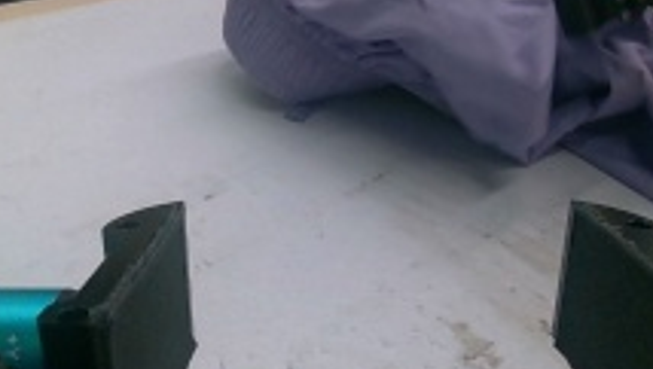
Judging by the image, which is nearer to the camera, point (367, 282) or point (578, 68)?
point (367, 282)

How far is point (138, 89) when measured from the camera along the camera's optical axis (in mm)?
337

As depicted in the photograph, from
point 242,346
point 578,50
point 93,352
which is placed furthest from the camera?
point 578,50

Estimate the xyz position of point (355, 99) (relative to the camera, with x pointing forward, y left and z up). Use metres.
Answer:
(0.357, -0.015, 0.044)

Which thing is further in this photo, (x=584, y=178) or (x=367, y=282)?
(x=584, y=178)

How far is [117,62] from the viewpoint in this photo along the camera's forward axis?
361 millimetres

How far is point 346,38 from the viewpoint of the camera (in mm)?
303

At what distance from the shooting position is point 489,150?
32.5cm

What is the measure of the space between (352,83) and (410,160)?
5.3 centimetres

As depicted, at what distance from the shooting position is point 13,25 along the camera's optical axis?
38.5cm

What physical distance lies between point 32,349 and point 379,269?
6.82 inches

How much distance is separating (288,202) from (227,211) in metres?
0.026

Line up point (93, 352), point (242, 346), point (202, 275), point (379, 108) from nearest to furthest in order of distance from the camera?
1. point (93, 352)
2. point (242, 346)
3. point (202, 275)
4. point (379, 108)

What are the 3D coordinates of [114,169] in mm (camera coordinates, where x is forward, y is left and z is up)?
(275, 88, 6)

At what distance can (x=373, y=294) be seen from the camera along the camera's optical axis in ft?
0.755

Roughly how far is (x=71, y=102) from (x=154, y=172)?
0.074 meters

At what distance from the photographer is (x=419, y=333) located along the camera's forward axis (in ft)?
0.711

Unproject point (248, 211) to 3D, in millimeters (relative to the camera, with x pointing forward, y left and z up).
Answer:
(262, 31, -11)

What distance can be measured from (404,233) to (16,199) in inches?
5.90

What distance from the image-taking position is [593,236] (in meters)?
0.098

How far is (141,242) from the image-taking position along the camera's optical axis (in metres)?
0.090

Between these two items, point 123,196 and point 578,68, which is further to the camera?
point 578,68

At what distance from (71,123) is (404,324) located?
0.180 meters
